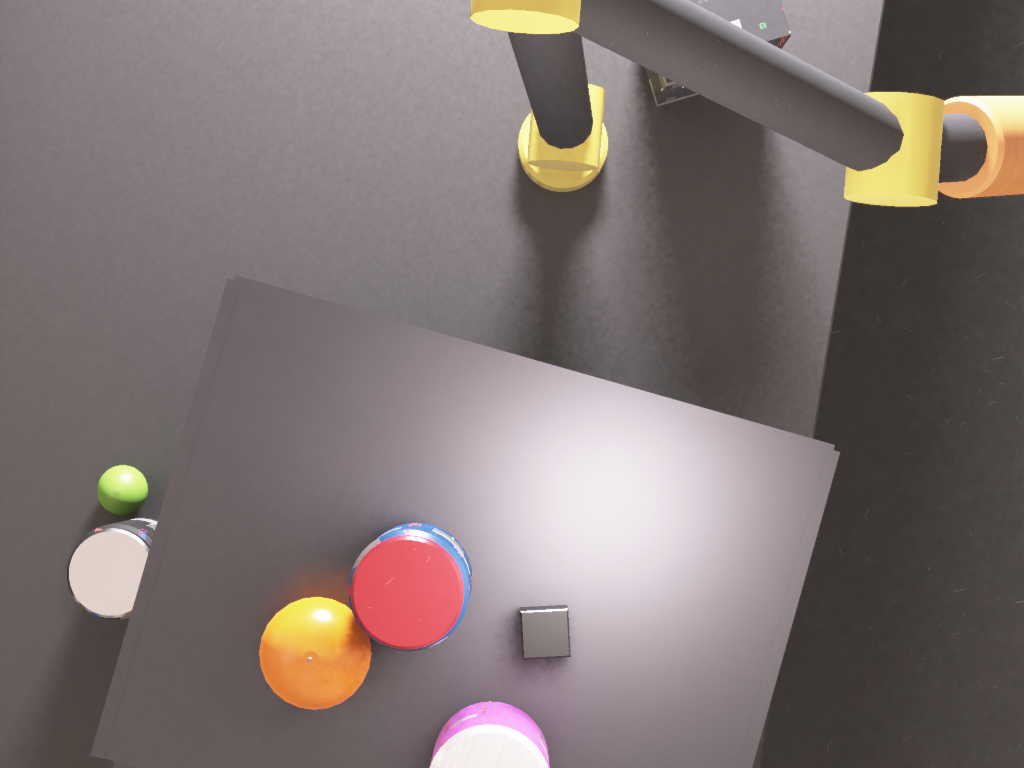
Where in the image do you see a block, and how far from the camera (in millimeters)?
(545, 632), 1248 millimeters

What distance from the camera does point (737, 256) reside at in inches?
68.17

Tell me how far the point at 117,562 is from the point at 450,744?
500 mm

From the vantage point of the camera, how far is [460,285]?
1731 millimetres

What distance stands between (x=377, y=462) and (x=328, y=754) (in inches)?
7.52

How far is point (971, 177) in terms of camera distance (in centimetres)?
129.7

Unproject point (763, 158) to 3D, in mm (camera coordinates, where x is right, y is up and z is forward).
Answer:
(220, 198, 1734)

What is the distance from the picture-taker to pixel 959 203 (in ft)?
7.783

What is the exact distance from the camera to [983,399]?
2366 millimetres

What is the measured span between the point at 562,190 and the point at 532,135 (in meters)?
0.128

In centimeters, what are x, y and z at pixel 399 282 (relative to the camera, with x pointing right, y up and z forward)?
(-9.8, 8.9, 173.1)

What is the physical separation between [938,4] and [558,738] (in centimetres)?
138.4

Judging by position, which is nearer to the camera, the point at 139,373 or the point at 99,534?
the point at 99,534

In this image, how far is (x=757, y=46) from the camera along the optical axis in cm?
114.9

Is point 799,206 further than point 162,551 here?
Yes

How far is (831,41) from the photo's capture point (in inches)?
68.37

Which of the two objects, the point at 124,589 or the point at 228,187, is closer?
the point at 124,589

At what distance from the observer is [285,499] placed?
128.1 centimetres
